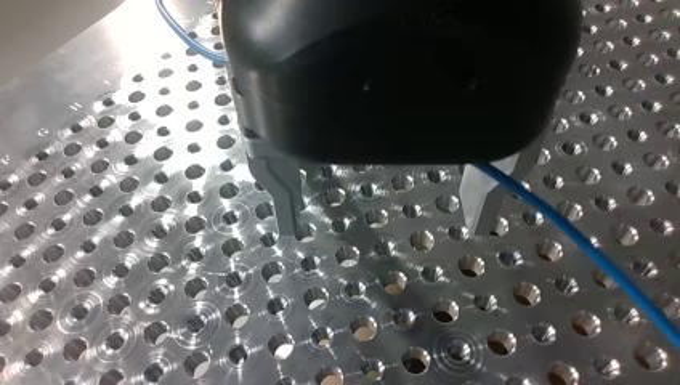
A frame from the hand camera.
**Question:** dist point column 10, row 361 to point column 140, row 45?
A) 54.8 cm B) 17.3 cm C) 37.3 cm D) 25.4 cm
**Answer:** B

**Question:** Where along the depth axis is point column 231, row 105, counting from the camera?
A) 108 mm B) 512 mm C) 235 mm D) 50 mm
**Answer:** C

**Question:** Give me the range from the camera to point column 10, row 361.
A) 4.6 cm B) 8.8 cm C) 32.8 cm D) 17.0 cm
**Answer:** D

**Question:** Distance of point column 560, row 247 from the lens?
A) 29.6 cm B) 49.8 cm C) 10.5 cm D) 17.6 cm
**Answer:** D

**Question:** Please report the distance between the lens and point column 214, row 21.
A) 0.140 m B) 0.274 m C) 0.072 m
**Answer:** B

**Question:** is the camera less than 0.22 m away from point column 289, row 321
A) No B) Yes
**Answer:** B

